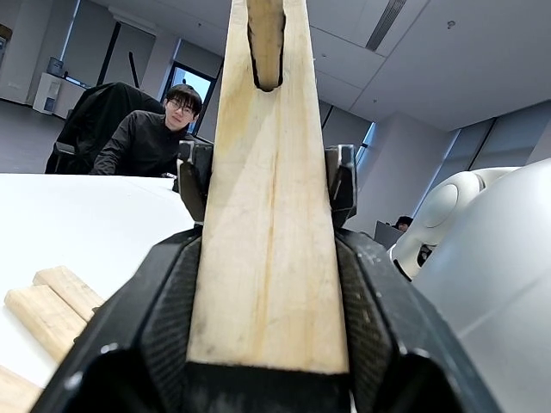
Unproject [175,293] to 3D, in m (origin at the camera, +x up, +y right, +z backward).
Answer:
(-0.017, -0.024, -0.062)

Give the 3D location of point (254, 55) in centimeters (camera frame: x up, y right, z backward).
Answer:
(5.9, -0.7, -9.4)

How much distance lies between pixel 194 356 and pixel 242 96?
94mm

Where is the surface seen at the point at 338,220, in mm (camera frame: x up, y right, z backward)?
(0, 22, -91)

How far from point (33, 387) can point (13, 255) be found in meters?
0.243

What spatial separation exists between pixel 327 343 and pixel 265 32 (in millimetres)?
97

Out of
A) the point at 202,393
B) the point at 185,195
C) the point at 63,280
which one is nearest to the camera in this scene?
the point at 202,393

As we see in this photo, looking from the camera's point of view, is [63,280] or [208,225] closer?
[208,225]

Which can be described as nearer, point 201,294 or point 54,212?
point 201,294

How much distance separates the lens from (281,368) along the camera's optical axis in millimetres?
63

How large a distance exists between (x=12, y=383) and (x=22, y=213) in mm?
381

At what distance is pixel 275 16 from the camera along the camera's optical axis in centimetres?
8.2

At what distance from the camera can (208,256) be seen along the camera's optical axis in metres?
0.077

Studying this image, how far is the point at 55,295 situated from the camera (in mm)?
298

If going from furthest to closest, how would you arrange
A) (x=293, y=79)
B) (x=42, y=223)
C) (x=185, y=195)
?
(x=42, y=223), (x=293, y=79), (x=185, y=195)

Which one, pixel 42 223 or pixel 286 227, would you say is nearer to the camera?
pixel 286 227

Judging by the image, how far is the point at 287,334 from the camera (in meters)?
0.066

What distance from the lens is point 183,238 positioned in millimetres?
79

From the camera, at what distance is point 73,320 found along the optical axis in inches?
10.94

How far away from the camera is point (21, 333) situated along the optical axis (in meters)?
0.258

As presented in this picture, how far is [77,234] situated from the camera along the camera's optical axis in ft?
1.544

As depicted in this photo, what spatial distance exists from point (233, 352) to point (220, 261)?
2.4 cm
